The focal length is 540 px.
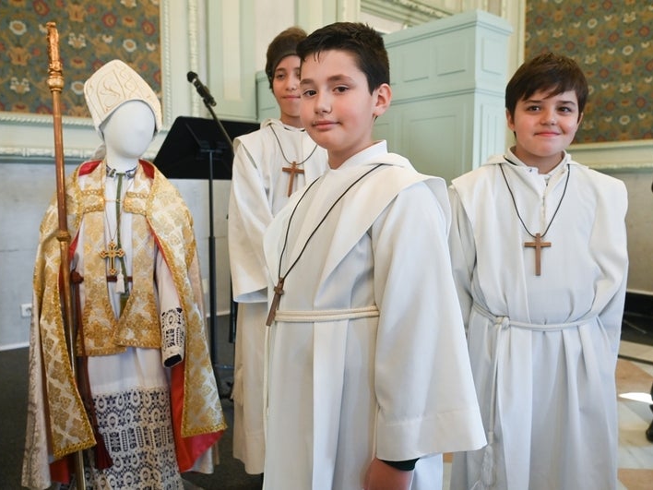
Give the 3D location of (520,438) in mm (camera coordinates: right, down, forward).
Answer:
(527, 526, 1465)

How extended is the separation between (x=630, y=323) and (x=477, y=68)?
9.42ft

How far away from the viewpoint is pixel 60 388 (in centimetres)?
159

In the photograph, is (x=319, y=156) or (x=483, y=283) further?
(x=319, y=156)

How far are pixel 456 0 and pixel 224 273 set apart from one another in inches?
180

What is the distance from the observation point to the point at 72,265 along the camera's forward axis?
66.4 inches

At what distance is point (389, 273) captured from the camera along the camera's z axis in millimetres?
957

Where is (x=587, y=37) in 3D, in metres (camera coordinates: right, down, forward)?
(2.76, -2.20, 5.72)

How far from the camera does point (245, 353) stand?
6.08ft

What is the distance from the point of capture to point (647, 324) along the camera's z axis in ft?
15.7

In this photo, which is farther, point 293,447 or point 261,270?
point 261,270

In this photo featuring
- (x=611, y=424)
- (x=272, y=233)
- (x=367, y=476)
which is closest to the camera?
(x=367, y=476)

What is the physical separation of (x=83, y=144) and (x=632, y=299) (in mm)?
5040

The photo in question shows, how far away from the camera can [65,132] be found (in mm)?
3859

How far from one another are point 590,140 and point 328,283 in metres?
5.58

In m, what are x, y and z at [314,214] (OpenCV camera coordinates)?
(-0.02, -0.06, 1.11)

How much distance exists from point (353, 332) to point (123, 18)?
153 inches

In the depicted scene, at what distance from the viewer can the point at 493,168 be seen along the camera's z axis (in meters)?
1.63

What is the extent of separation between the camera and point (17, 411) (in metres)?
2.75

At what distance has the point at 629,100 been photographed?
540cm

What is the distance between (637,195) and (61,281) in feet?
17.2

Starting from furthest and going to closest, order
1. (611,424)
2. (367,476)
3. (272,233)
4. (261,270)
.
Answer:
(261,270)
(611,424)
(272,233)
(367,476)

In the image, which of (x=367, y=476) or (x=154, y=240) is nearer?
(x=367, y=476)
